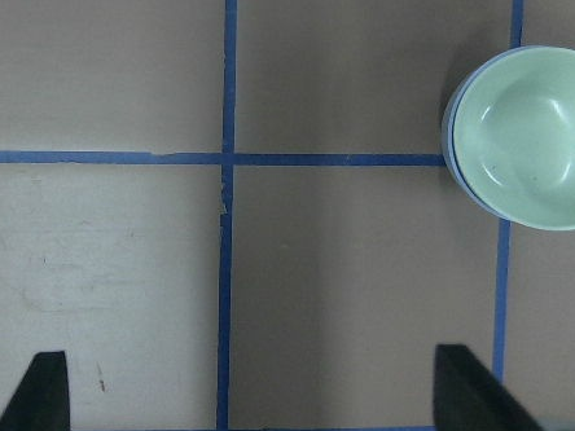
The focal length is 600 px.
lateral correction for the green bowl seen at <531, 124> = right
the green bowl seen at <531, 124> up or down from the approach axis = up
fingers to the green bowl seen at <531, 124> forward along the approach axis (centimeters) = 34.7
